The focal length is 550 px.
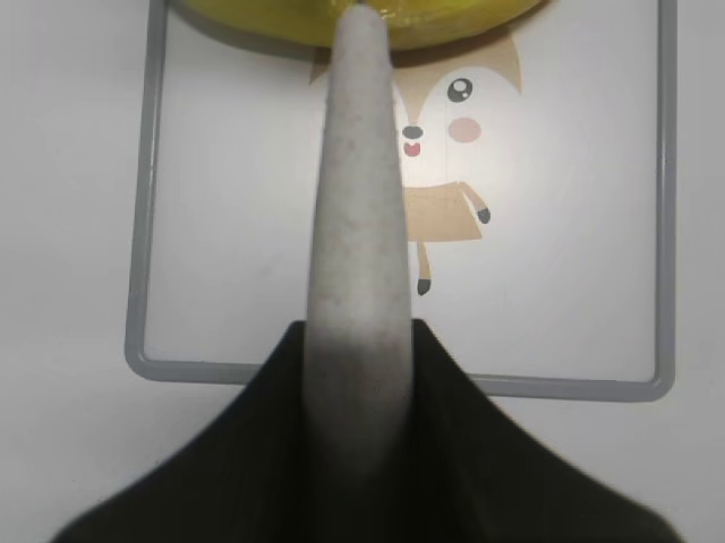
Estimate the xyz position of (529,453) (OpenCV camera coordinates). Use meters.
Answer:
(0.021, 0.026, 0.072)

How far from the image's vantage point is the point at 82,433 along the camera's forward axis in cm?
23.8

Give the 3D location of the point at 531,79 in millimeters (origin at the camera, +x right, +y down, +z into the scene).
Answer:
(71, -72, 237)

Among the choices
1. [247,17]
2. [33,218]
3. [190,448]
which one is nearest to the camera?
[190,448]

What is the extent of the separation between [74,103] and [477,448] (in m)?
0.240

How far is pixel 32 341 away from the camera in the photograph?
240 mm

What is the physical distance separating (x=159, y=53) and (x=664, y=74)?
0.215 metres

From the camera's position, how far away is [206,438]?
0.251 feet

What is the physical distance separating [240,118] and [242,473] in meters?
0.194

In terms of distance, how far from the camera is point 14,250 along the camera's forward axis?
242 millimetres

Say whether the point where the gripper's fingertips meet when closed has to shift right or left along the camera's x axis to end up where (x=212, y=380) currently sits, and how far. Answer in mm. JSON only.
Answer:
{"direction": "left", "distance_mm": 63}

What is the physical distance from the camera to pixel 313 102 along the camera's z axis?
238 millimetres

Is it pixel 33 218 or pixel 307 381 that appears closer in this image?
pixel 307 381

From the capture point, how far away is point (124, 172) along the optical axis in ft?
0.795

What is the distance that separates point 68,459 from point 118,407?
0.030 meters

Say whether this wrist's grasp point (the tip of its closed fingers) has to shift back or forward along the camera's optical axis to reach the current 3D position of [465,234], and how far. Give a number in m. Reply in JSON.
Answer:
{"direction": "forward", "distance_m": 0.113}

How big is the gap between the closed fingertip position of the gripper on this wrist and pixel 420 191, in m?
0.127

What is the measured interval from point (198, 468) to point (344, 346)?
0.087 ft

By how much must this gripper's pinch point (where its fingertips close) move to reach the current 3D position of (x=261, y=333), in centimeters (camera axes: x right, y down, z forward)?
(-4.2, 0.9, 11.2)

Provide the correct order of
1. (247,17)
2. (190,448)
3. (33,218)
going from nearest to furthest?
(190,448), (247,17), (33,218)

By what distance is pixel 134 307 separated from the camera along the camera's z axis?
236 mm

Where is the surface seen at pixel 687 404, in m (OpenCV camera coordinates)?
(0.133, 0.064, 0.232)

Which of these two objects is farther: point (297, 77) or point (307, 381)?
point (297, 77)

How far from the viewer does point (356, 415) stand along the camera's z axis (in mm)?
83

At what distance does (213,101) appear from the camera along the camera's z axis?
9.42 inches

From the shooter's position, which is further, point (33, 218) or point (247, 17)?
point (33, 218)

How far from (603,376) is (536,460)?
0.588ft
